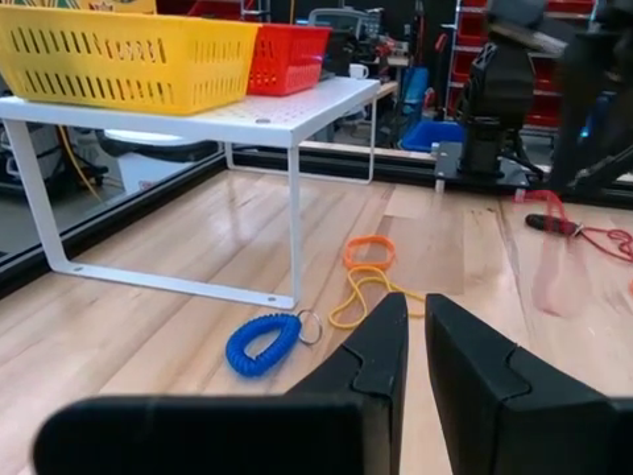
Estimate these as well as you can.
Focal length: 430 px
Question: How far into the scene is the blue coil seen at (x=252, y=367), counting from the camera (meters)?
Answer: ~0.255 m

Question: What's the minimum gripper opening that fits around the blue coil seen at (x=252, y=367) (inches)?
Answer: ~2.2 in

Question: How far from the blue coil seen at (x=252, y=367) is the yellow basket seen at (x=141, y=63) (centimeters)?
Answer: ~19.2 cm

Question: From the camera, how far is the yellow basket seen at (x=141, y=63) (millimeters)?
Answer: ~251 mm

